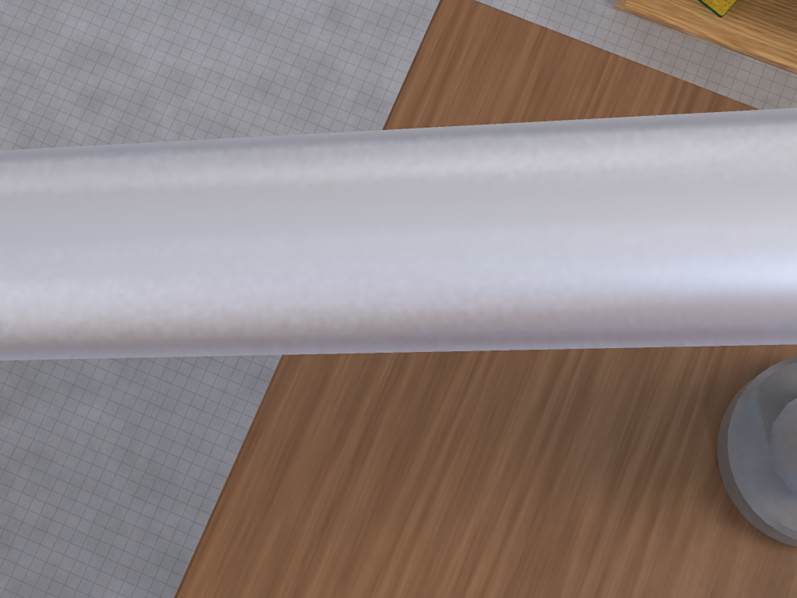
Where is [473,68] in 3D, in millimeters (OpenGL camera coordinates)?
(50, 153, -919)

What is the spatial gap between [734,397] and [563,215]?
0.520 metres

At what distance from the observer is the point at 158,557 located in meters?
1.706

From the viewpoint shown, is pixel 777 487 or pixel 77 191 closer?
pixel 77 191

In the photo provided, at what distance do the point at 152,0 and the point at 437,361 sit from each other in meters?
1.164

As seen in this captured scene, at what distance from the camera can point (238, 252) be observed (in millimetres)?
393

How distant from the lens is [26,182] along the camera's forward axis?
41.5 cm

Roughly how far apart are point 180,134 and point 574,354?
1076 millimetres

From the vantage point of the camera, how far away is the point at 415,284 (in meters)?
0.386

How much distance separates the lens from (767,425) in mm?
828

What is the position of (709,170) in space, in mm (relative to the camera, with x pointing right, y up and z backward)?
(83, 34, -370)

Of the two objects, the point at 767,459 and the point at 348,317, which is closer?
the point at 348,317

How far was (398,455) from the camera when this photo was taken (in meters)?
0.857

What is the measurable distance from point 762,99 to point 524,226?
61.68 inches

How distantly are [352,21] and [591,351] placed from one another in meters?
1.101

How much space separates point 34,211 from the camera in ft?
1.339

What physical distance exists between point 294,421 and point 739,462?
0.890 feet

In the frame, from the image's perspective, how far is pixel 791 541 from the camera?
0.827 metres

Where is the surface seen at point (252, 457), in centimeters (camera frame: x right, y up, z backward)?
(-9.0, -9.8, -85.6)

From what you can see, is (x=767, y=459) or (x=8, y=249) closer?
(x=8, y=249)

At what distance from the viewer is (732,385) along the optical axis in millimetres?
869
